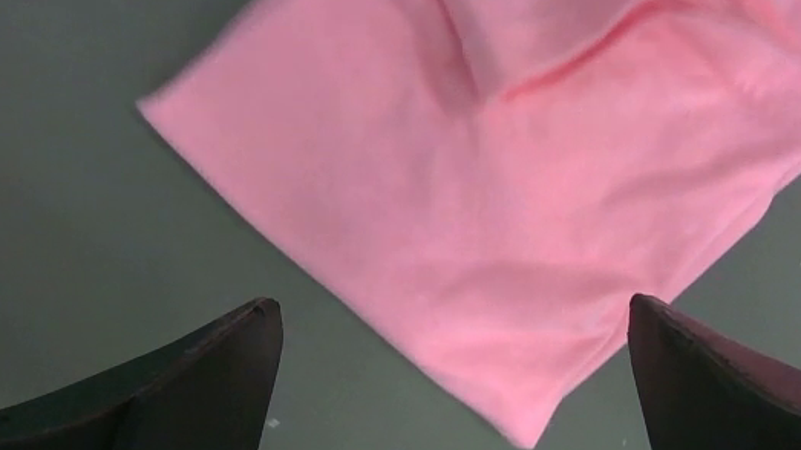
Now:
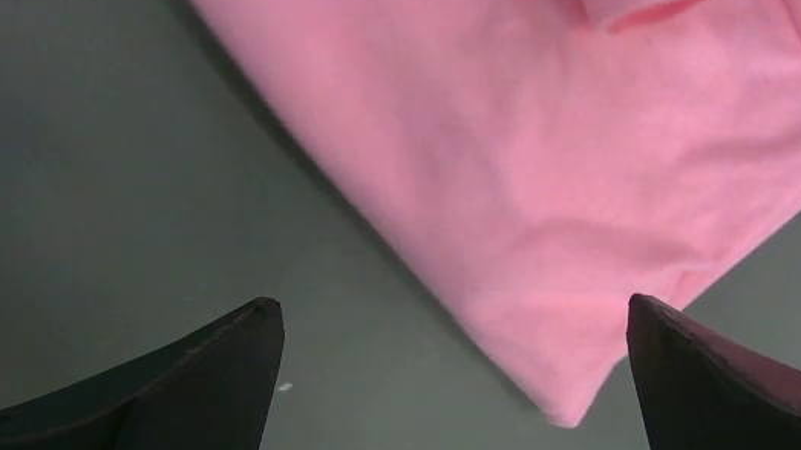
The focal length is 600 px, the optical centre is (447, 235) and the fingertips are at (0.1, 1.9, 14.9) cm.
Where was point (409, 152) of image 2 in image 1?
[345, 222]
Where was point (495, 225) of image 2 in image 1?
[429, 275]
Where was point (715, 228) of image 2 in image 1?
[653, 257]
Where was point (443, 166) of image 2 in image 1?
[374, 230]
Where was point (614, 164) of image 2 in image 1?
[539, 209]
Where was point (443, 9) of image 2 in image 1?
[359, 100]
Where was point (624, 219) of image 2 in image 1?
[555, 257]
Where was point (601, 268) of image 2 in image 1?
[538, 304]
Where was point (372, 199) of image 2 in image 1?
[319, 265]
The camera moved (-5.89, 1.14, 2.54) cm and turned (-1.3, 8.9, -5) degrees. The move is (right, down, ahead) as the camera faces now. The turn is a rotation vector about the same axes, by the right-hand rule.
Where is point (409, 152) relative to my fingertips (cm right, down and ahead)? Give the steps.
Match in image 1: (345, 222)
Lens distortion: small
Without the rotation = (345, 222) rotated by (1.3, -8.9, 5) degrees = (248, 194)
Shift in x = 248 − 409 = -161 px
Pixels from centre = 248 − 447 = -199 px
Depth = (focal length × move right − pixels from centre × move ahead) ÷ shift = (600 × (-5.89) − (-199) × 2.54) ÷ (-161) = (-3534 − (-505.46)) ÷ (-161) = -3028.54 ÷ (-161) = 18.8 cm
Right of the camera = (x − centre x) × depth ÷ focal length = (409 − 447) × 18.8 ÷ 600 = -1.2 cm
Down from the camera = (y − centre y) × depth ÷ focal length = (152 − 235) × 18.8 ÷ 600 = -2.6 cm
Offset = (right, down, depth) − fingertips = (-1.2, -2.6, 18.8) − (0.1, 1.9, 14.9) = (-1.3, -4.5, 3.9) cm
Between the fingers? no
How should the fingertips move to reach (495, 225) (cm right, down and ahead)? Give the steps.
Match in image 1: (429, 275)
Lens distortion: small
Without the rotation = (429, 275) rotated by (1.3, -8.9, 5) degrees = (332, 256)
Shift in x = 332 − 495 = -163 px
Pixels from centre = 332 − 447 = -115 px
Depth = (focal length × move right − pixels from centre × move ahead) ÷ shift = (600 × (-5.89) − (-115) × 2.54) ÷ (-163) = (-3534 − (-292.1)) ÷ (-163) = -3241.9 ÷ (-163) = 19.9 cm
Right of the camera = (x − centre x) × depth ÷ focal length = (495 − 447) × 19.9 ÷ 600 = 1.6 cm
Down from the camera = (y − centre y) × depth ÷ focal length = (225 − 235) × 19.9 ÷ 600 = -0.3 cm
Offset = (right, down, depth) − fingertips = (1.6, -0.3, 19.9) − (0.1, 1.9, 14.9) = (1.5, -2.2, 5.0) cm
Between the fingers? no
